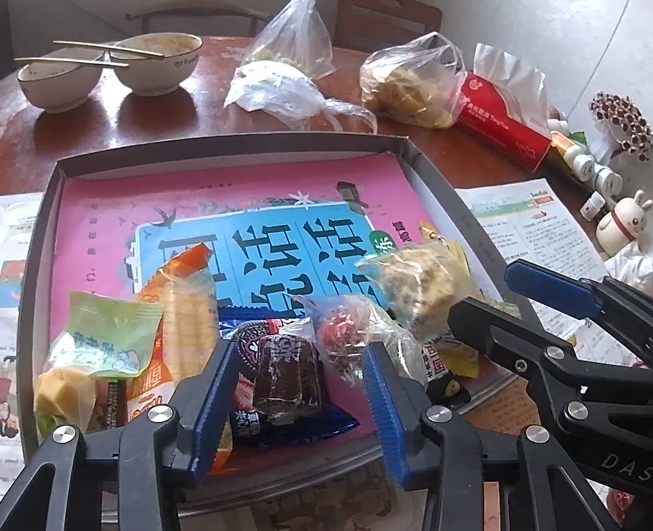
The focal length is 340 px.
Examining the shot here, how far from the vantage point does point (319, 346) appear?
146 mm

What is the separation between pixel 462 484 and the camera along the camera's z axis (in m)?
0.054

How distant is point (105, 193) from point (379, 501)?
26.3 centimetres

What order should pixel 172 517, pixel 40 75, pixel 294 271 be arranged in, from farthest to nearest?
1. pixel 40 75
2. pixel 294 271
3. pixel 172 517

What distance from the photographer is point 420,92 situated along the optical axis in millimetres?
384

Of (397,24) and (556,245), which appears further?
(397,24)

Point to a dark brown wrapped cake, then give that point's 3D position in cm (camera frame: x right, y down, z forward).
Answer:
(288, 371), at (-1.4, 4.0, 12.3)

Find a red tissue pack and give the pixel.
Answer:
[502,121]

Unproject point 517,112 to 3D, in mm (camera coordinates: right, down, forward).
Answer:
(295, -229, 418)

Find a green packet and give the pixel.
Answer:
[102, 333]

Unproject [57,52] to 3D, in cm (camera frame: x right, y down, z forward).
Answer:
(-34.1, -27.7, 26.4)

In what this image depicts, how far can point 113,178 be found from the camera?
0.684ft

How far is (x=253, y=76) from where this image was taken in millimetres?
309

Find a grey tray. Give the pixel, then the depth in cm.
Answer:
(36, 237), 14.2 cm

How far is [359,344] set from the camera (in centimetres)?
14.0

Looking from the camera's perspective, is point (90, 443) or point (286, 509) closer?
point (90, 443)

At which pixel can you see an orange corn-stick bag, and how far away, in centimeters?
(187,320), 12.8 centimeters

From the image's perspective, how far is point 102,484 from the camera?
0.193 ft

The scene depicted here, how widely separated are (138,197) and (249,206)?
8.1 centimetres

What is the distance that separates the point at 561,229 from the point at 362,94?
0.333 meters

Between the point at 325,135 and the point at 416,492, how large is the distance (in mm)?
267

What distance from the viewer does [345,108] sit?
11.93 inches
